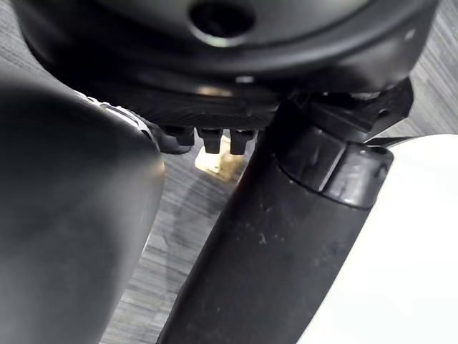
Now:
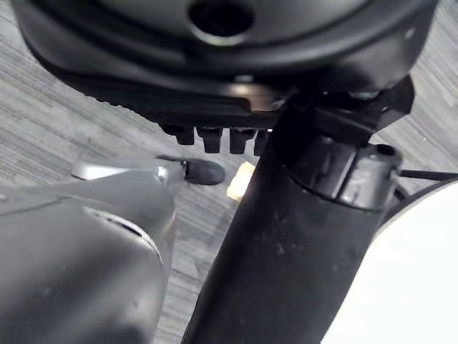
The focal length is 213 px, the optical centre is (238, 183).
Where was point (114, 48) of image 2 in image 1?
on the gripper
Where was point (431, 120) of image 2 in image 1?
hidden
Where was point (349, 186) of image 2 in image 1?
moved
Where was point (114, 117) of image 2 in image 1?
hidden
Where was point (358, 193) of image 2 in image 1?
moved
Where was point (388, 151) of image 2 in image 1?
on the gripper
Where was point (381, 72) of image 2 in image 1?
on the gripper
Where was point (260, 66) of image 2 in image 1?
on the gripper
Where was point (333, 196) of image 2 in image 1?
moved
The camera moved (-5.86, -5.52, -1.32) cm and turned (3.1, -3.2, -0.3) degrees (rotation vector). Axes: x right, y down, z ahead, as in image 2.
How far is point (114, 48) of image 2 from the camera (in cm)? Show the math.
Match in image 1: it moves with the camera, so can't triangulate
Depth by eye: about 4.3 cm
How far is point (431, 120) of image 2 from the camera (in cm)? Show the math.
Match in image 1: hidden, so can't triangulate
Depth by eye: about 74.6 cm
